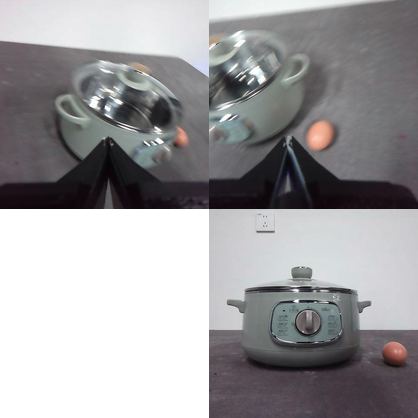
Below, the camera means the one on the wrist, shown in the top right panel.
1. The pot at pixel (263,109) within 50 cm of the fingers' ends?
Yes
2. What's the distance from the claw tips to the egg at pixel (320,135)?
22.6 cm
